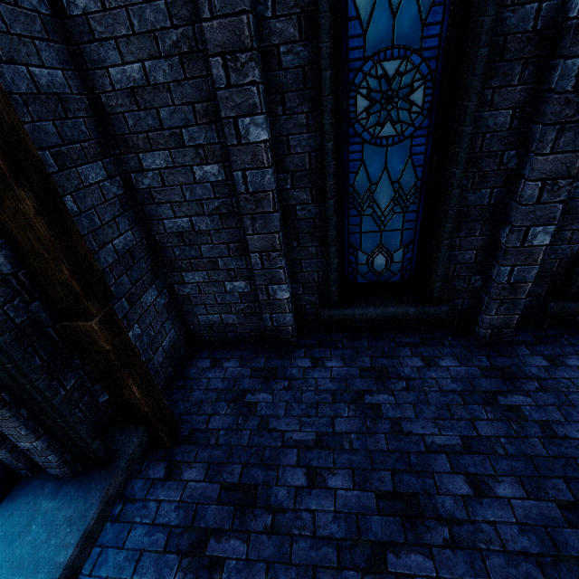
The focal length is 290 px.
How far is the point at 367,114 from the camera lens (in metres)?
3.14

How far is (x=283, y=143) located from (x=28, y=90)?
2176mm

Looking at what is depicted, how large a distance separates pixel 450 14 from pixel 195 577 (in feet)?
17.6

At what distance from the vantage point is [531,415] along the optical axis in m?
3.13

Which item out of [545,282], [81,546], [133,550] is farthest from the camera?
[545,282]

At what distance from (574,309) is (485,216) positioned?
5.99 feet

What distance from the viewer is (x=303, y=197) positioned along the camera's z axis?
346 cm

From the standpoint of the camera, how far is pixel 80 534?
217cm

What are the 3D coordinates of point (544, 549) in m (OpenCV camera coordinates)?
(1.98, 2.02, 2.25)

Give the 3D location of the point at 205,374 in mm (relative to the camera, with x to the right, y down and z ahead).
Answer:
(-1199, 1225, 4148)

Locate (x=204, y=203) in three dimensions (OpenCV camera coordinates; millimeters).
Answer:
(-994, -1015, 3402)

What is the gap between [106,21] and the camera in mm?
2568

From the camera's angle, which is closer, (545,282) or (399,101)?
(399,101)

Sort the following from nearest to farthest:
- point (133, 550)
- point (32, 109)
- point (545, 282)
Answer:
point (32, 109) < point (133, 550) < point (545, 282)

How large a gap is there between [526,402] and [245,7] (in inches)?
188

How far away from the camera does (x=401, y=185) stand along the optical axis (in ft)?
11.5

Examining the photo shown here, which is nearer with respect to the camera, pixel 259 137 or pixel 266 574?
pixel 266 574

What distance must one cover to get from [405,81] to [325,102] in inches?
35.5

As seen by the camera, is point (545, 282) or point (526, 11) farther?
point (545, 282)

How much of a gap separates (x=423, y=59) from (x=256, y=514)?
4628 mm

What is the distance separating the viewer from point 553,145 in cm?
271

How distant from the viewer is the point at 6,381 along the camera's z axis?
192cm

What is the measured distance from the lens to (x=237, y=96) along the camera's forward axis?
2.73 meters
